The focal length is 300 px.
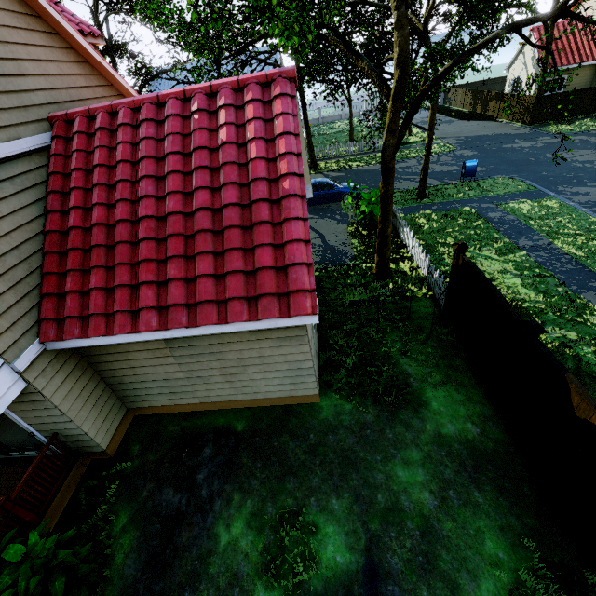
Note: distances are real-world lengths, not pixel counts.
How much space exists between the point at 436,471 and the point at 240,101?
816 cm

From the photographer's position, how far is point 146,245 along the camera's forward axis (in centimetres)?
553

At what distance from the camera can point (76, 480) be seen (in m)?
6.72

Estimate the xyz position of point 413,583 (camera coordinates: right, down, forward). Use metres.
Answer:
(1.79, 4.40, 4.59)

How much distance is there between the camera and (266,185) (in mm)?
5453

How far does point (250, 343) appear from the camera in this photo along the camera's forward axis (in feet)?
20.4

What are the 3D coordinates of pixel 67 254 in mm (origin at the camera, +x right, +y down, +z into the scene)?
(-4511, -847, 5832)

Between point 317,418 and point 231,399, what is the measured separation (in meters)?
2.16

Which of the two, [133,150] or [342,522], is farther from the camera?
[133,150]

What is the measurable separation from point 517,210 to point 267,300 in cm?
1456

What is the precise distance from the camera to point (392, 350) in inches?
329

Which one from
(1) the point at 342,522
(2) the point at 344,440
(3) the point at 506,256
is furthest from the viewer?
(3) the point at 506,256

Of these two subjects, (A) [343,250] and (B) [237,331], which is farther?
(A) [343,250]

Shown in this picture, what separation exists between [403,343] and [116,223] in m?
7.58

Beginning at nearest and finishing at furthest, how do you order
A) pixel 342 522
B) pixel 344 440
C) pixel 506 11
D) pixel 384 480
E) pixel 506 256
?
pixel 342 522
pixel 384 480
pixel 344 440
pixel 506 256
pixel 506 11

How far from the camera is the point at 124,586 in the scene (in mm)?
5164

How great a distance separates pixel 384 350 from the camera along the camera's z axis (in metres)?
8.41

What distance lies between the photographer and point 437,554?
4789 millimetres

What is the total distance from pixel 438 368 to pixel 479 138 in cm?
2669

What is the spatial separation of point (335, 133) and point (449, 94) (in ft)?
60.5

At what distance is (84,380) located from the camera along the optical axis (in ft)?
21.4

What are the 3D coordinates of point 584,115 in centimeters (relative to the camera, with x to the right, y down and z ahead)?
(2483, -1587, 2584)

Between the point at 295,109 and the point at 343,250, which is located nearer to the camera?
the point at 295,109
